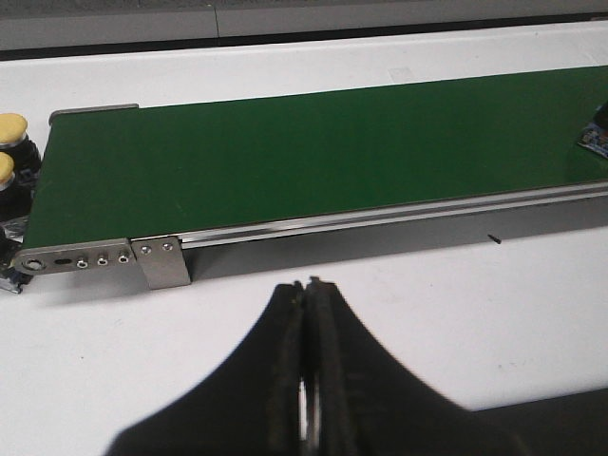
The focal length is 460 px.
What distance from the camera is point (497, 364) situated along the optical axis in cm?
36.3

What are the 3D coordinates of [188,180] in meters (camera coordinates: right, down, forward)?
(-0.095, -0.021, 0.381)

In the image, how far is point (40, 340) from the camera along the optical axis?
0.365 metres

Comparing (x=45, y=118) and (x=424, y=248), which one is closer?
(x=424, y=248)

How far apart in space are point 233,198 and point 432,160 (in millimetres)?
173

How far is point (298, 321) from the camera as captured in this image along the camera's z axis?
99mm

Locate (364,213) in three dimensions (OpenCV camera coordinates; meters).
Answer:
(0.047, 0.005, 0.366)

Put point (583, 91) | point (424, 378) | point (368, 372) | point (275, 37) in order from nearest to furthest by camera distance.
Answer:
point (368, 372) → point (424, 378) → point (583, 91) → point (275, 37)

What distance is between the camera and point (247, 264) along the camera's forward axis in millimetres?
414

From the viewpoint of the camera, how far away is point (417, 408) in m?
0.067

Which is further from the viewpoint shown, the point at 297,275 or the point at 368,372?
the point at 297,275

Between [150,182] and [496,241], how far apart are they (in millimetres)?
312

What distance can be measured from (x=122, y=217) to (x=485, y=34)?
1.817ft

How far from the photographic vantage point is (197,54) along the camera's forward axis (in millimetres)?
610

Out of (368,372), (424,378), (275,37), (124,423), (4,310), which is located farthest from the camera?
(275,37)

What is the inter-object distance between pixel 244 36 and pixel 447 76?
0.272m

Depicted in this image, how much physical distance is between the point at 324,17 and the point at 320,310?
0.591 meters

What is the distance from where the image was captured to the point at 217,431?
2.38 inches

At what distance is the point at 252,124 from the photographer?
1.400ft

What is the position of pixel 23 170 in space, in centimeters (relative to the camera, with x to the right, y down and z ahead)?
(-26.1, -3.4, 43.6)

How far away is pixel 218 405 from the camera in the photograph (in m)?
0.067

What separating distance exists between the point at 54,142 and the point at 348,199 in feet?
0.843

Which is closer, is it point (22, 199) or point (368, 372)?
point (368, 372)
